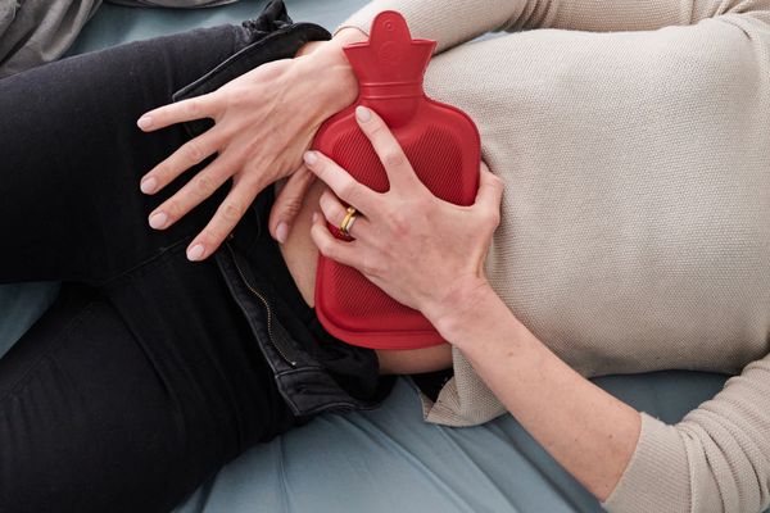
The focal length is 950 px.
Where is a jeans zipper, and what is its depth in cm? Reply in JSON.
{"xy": [266, 309], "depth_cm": 92.9}
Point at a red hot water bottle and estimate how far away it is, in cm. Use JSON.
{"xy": [429, 158], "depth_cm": 89.7}
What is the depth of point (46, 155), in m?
0.876
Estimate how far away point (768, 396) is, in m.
0.889
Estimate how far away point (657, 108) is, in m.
0.917
